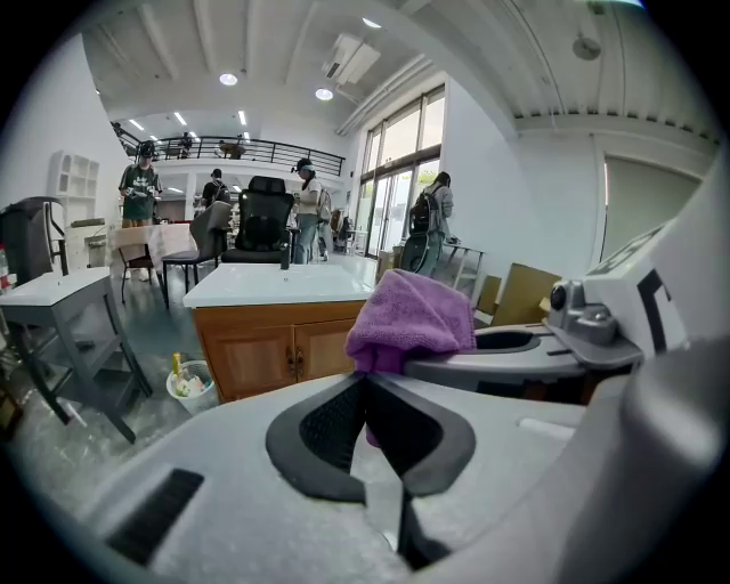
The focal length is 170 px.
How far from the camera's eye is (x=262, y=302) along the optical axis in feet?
1.465

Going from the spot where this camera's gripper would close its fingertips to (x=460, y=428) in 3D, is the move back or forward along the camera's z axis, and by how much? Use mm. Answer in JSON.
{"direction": "back", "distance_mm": 60}

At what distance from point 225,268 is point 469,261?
244.9 cm

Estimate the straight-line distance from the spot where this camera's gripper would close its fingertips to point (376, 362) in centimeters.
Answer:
0.4

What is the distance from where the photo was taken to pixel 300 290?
529mm

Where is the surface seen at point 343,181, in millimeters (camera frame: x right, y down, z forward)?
(-721, -3640, 5344)

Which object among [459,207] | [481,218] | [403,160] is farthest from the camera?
[403,160]

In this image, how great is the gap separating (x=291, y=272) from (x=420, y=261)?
1365 millimetres

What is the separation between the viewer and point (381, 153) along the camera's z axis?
4.179 metres

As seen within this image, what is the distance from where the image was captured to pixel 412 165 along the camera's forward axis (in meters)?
3.311

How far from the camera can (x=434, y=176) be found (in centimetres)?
292.2

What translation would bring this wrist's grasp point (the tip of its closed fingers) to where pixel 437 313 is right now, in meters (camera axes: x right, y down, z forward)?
(0.044, -0.035, 0.008)

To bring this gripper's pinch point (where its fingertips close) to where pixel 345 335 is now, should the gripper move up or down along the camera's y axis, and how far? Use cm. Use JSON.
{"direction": "down", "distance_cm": 12.8}

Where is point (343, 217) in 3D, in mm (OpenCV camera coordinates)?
(-666, -2240, 5201)

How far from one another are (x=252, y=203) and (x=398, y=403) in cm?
183.1

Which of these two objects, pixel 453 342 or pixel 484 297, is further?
pixel 484 297

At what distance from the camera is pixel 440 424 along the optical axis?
53mm

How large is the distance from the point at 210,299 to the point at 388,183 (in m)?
4.726

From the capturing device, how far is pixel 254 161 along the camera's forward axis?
3969 mm

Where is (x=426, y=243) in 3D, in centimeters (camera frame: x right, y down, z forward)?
(61.2, -44.8, 164.8)

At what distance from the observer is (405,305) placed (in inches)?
4.36

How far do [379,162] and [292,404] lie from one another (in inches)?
219.10

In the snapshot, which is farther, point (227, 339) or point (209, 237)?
point (209, 237)

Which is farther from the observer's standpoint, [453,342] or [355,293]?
[355,293]

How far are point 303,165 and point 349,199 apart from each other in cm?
377.2

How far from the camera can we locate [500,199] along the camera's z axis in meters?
1.777

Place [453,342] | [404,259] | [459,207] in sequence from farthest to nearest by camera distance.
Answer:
[459,207], [404,259], [453,342]
